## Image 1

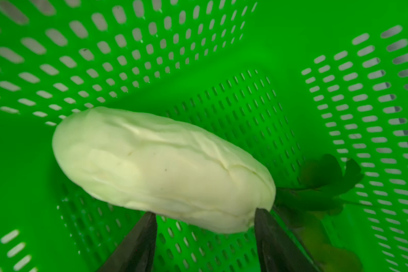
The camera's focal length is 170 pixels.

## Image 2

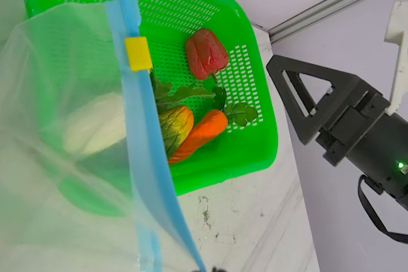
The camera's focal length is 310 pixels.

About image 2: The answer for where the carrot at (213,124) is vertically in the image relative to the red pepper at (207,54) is down.
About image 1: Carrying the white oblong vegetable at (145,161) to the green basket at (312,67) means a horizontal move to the right in the frame.
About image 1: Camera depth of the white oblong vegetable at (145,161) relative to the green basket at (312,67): closer.
